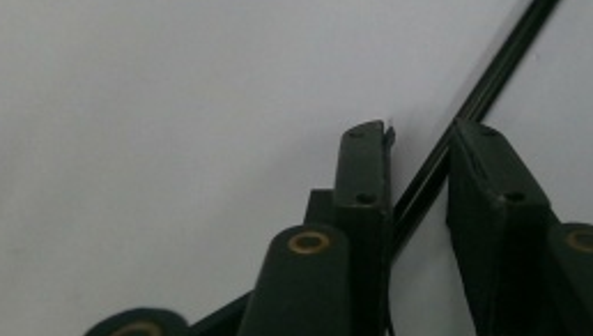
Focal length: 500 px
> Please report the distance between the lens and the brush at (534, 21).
Approximately 10.9 centimeters.
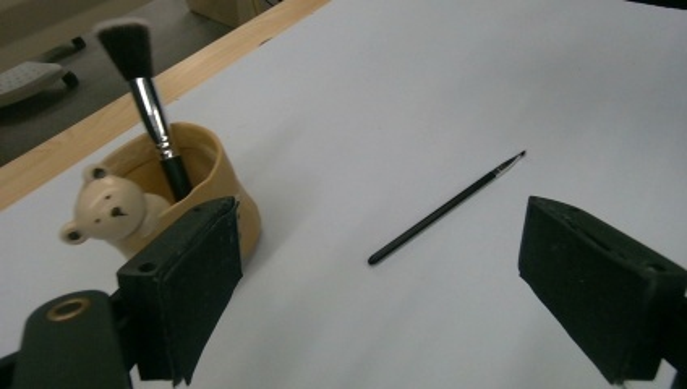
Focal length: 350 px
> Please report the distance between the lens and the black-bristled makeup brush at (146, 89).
Approximately 19.2 centimeters.
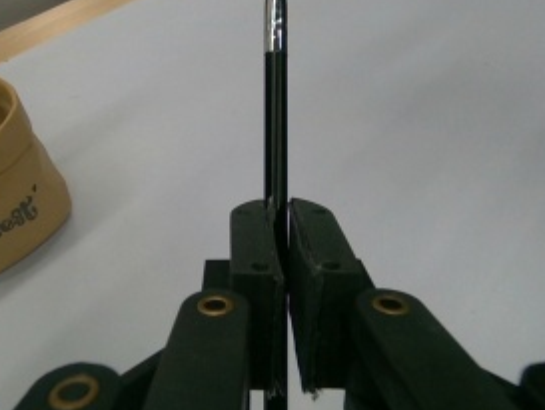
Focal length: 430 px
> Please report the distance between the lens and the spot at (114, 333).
Approximately 20.3 centimeters.
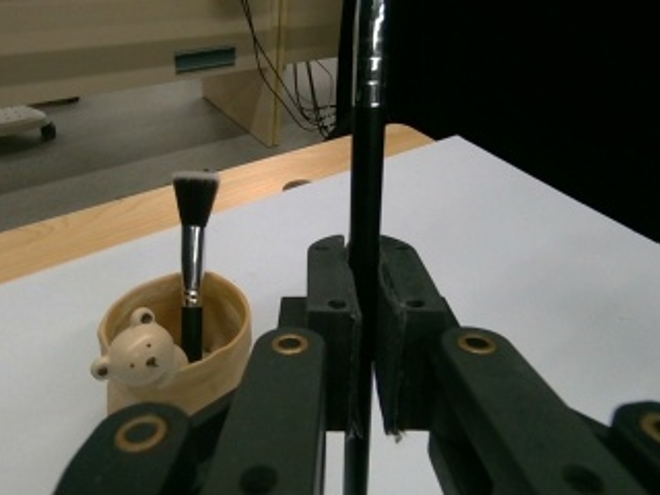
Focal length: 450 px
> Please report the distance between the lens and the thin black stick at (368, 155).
Approximately 8.8 centimeters.
